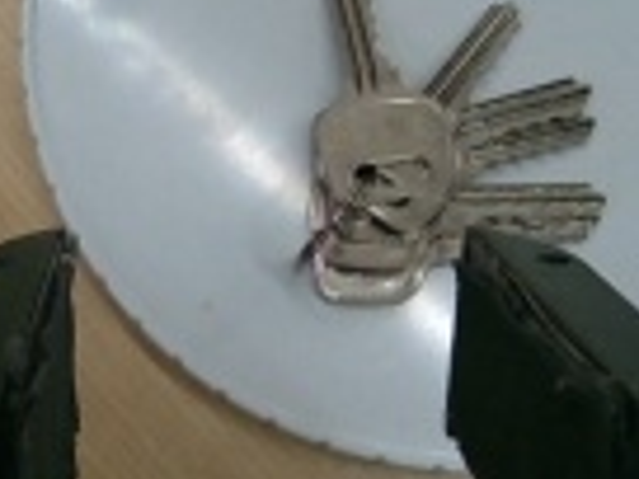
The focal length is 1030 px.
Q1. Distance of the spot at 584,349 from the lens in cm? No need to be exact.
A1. 8 cm

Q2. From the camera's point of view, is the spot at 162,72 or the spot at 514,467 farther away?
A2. The spot at 162,72

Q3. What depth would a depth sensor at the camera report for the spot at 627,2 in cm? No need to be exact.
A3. 21 cm

